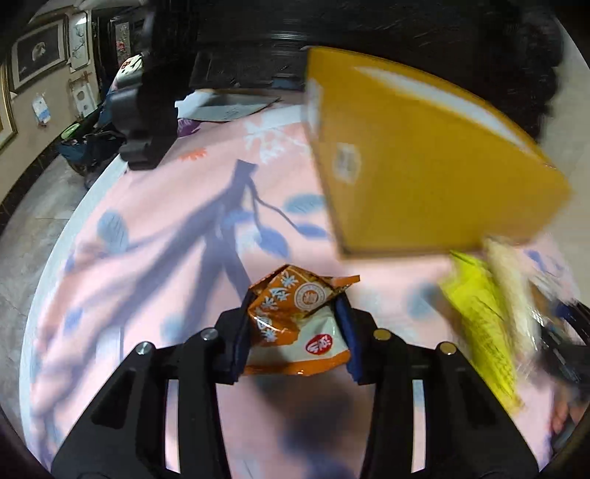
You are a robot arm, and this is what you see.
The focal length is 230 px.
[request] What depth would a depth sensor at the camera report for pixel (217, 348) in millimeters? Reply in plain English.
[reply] Measured from the camera, pixel (217, 348) is 72mm away.
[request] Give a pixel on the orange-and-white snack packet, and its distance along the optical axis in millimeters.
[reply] (295, 324), 94mm
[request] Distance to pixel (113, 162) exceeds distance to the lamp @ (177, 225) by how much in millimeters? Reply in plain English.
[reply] There isn't a lamp in this view.
